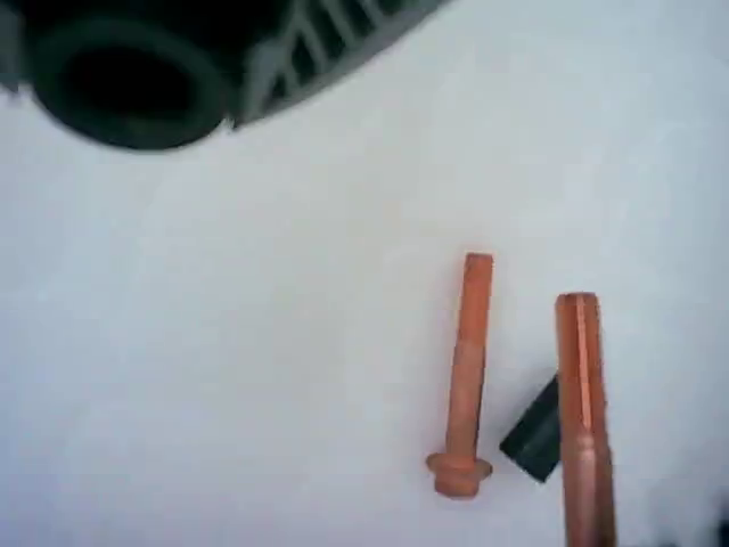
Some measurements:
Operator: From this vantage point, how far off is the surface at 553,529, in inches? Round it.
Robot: 11 inches
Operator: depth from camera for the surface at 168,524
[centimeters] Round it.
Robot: 31 centimeters
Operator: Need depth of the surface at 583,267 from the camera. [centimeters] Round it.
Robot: 31 centimeters
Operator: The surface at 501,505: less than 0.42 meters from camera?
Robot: yes
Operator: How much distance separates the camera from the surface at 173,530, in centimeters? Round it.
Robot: 31 centimeters
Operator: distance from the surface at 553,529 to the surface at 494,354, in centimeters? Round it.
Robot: 10 centimeters
